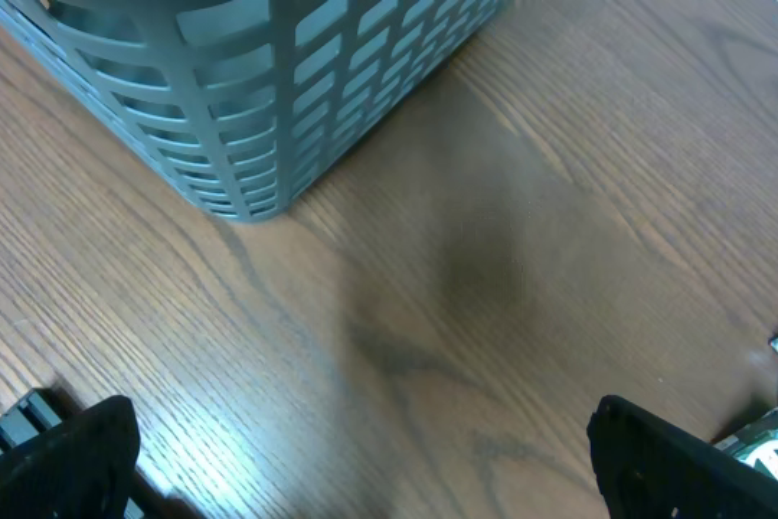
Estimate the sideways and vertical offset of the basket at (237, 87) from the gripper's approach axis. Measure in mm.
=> 44mm left and 54mm up
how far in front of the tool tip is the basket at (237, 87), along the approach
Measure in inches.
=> about 4.2in
